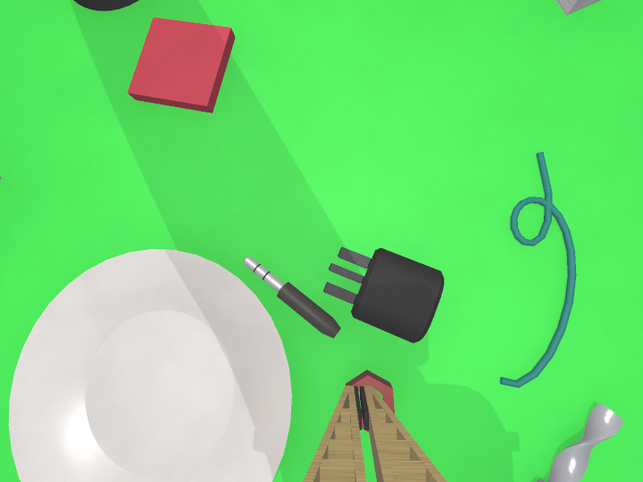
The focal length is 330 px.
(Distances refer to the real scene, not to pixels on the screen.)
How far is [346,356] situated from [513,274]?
108mm

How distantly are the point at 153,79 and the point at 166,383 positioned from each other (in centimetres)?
20.1

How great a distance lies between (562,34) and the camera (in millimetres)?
210

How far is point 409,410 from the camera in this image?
0.184 m

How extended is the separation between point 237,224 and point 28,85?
202 millimetres

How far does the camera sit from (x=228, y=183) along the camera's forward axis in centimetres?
21.8

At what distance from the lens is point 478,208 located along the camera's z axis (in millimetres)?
198

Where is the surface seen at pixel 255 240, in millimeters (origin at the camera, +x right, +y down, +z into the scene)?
(-42, 0, 209)

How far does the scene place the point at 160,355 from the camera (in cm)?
20.0

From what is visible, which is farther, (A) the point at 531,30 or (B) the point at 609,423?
(A) the point at 531,30

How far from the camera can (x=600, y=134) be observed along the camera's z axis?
0.198 m

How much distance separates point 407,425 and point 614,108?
0.226 meters

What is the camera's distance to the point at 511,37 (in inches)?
8.41

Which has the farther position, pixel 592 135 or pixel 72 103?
pixel 72 103

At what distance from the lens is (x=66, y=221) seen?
0.226 meters

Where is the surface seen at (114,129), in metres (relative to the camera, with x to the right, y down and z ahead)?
(-0.148, -0.079, 0.233)

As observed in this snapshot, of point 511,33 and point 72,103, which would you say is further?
point 72,103
